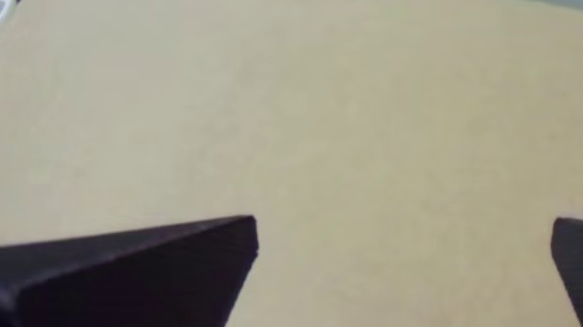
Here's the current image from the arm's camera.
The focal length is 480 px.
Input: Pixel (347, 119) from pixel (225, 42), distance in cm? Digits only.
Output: 17.1
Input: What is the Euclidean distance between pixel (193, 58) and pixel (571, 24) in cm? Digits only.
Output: 36.7
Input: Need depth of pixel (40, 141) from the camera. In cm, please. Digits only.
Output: 50.1
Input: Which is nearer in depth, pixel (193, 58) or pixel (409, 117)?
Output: pixel (409, 117)
